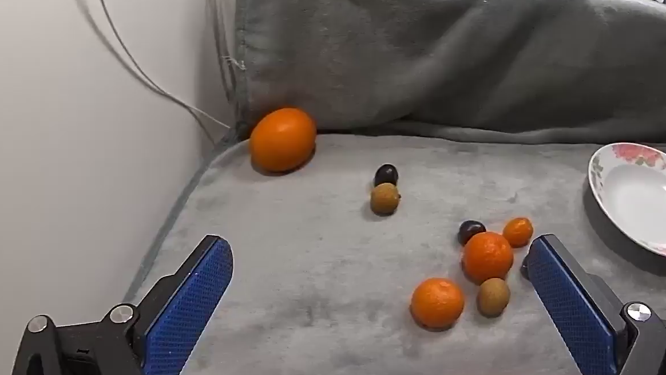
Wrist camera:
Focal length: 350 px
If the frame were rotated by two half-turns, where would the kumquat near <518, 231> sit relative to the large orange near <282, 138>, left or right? right
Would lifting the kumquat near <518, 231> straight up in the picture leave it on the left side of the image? no
